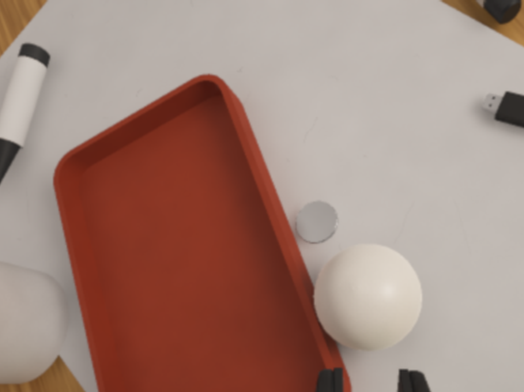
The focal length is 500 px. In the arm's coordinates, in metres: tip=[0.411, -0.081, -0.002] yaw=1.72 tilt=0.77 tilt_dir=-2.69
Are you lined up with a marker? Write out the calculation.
Marker: at (17, 110)
Where the gripper would land if lowered vertically: (411, 380)
Gap right in the image ≈ -0.229 m
Gap up in the image ≈ 0.154 m
Image right, in the arm's axes = (cos(yaw), sin(yaw)) = (cos(1.72), sin(1.72)) = (-0.149, 0.989)
Image up, in the arm's axes = (-sin(yaw), cos(yaw)) = (-0.989, -0.149)
Move = gap right × image right + gap up × image up = -0.229 × (-0.149, 0.989) + 0.154 × (-0.989, -0.149) = (-0.118, -0.249) m
Target = tip + move = (0.411, -0.081) + (-0.118, -0.249) = (0.293, -0.330) m
Length of the move = √((-0.118)² + (-0.249)²) = 0.276 m
Lined up (within 0.02 m)? 0.276 ≥ 0.02, so no
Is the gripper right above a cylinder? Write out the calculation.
Cylinder: at (12, 322)
Where the gripper would land if lowered vertically: (411, 380)
Gap right in the image ≈ -0.182 m
Gap up in the image ≈ 0.024 m
Image right, in the arm's axes = (cos(yaw), sin(yaw)) = (cos(1.72), sin(1.72)) = (-0.149, 0.989)
Image up, in the arm's axes = (-sin(yaw), cos(yaw)) = (-0.989, -0.149)
Move = gap right × image right + gap up × image up = -0.182 × (-0.149, 0.989) + 0.024 × (-0.989, -0.149) = (0.003, -0.184) m
Target = tip + move = (0.411, -0.081) + (0.003, -0.184) = (0.414, -0.265) m
Length of the move = √(0.003² + (-0.184)²) = 0.184 m
Lined up (within 0.02 m)? 0.184 ≥ 0.02, so no
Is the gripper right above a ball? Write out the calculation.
Ball: at (368, 297)
Where the gripper would land if lowered vertically: (411, 380)
Gap right in the image ≈ -0.010 m
Gap up in the image ≈ 0.029 m
Image right, in the arm's axes = (cos(yaw), sin(yaw)) = (cos(1.72), sin(1.72)) = (-0.149, 0.989)
Image up, in the arm's axes = (-sin(yaw), cos(yaw)) = (-0.989, -0.149)
Move = gap right × image right + gap up × image up = -0.010 × (-0.149, 0.989) + 0.029 × (-0.989, -0.149) = (-0.027, -0.014) m
Target = tip + move = (0.411, -0.081) + (-0.027, -0.014) = (0.384, -0.095) m
Length of the move = √((-0.027)² + (-0.014)²) = 0.030 m
Lined up (within 0.02 m)? 0.030 ≥ 0.02, so no
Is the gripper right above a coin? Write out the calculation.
Coin: at (316, 222)
Where the gripper would land if lowered vertically: (411, 380)
Gap right in the image ≈ -0.043 m
Gap up in the image ≈ 0.072 m
Image right, in the arm's axes = (cos(yaw), sin(yaw)) = (cos(1.72), sin(1.72)) = (-0.149, 0.989)
Image up, in the arm's axes = (-sin(yaw), cos(yaw)) = (-0.989, -0.149)
Move = gap right × image right + gap up × image up = -0.043 × (-0.149, 0.989) + 0.072 × (-0.989, -0.149) = (-0.065, -0.053) m
Target = tip + move = (0.411, -0.081) + (-0.065, -0.053) = (0.346, -0.134) m
Length of the move = √((-0.065)² + (-0.053)²) = 0.084 m
Lined up (within 0.02 m)? 0.084 ≥ 0.02, so no
